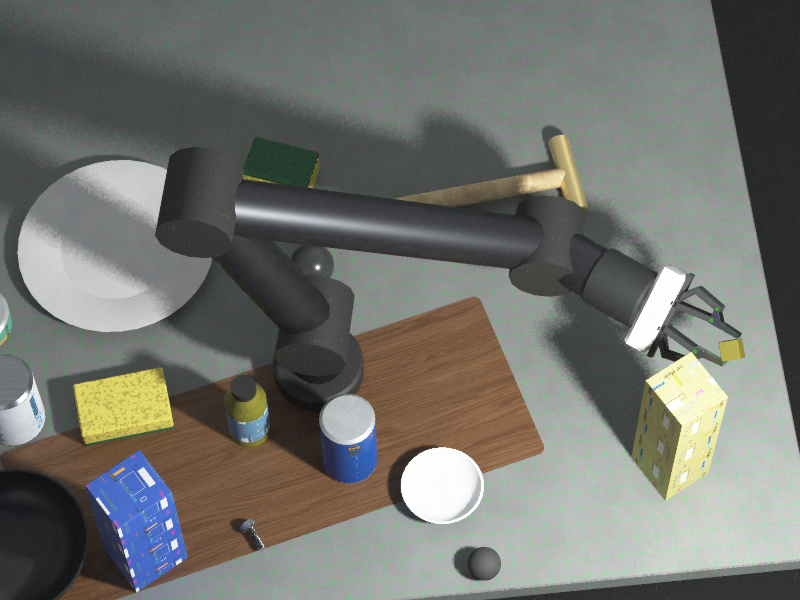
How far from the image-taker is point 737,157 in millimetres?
3096

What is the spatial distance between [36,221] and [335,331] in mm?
479

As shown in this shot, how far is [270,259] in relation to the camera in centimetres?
268.6

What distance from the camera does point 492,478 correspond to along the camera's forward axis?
288.7cm

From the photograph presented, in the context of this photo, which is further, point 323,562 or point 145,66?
point 145,66

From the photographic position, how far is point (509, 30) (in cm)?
319.3

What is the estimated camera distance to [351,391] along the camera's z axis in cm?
291.7

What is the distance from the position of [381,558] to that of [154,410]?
333mm

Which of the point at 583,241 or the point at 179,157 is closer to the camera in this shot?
the point at 179,157

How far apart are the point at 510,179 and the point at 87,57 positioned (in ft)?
1.964

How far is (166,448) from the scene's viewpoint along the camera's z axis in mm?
2910

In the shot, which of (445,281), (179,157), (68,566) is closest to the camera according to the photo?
(179,157)

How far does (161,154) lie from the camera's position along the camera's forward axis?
310.8 centimetres

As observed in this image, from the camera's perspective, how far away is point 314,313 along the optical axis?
2.781 metres

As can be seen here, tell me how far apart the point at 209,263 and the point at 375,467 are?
34.8cm

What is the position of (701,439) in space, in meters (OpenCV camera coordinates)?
(0.351, 0.162, 2.763)

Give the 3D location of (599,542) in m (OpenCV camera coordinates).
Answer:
(0.239, 0.290, 2.847)

